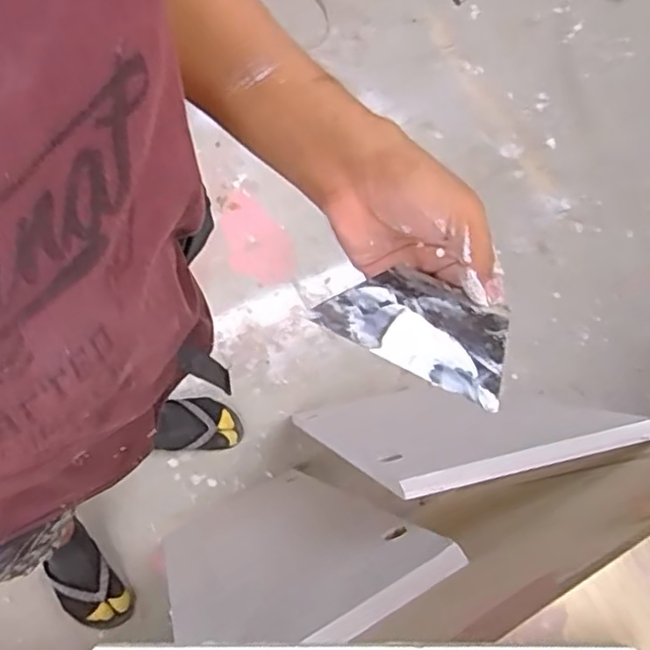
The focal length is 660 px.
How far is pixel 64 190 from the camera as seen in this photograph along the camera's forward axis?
0.254m

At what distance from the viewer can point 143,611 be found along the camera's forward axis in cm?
124.4

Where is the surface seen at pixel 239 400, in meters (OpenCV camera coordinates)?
(-0.175, 0.155, 1.353)

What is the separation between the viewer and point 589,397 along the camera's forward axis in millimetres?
1446

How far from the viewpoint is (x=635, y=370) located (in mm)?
1483

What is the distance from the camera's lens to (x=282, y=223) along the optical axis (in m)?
1.483

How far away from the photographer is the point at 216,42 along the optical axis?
0.401 m

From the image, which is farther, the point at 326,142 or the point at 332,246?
the point at 332,246

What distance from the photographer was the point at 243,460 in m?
1.339

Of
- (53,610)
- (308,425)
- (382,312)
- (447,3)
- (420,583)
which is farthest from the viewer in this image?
(447,3)

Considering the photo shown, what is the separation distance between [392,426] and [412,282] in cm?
106.9

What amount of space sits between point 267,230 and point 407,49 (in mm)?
660

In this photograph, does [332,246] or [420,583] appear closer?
[420,583]

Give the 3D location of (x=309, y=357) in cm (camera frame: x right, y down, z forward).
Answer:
(-3.5, 7.1, 145.2)

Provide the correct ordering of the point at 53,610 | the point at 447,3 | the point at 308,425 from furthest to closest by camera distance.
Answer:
the point at 447,3 > the point at 308,425 > the point at 53,610

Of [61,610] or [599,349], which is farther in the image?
[599,349]

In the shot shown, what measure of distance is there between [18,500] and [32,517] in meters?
0.046

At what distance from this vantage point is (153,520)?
1.278 metres

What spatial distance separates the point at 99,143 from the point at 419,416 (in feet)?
4.144

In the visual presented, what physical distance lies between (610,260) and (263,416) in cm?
87.7

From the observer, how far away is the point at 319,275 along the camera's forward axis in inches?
58.46

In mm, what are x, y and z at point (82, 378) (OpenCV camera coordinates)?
(-116, 26, 313)

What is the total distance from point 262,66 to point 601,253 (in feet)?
4.474
